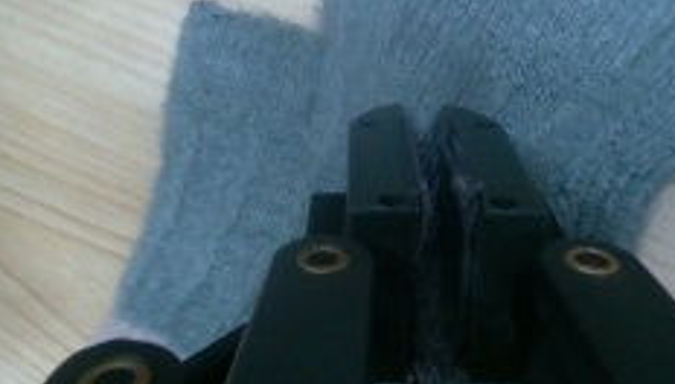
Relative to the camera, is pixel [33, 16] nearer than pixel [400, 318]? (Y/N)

N

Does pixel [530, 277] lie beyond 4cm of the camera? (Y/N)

Y

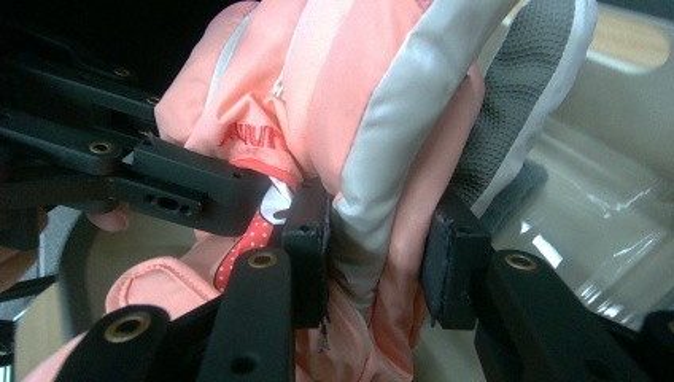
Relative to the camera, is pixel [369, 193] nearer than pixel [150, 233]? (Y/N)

Y

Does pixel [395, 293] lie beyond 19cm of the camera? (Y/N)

N

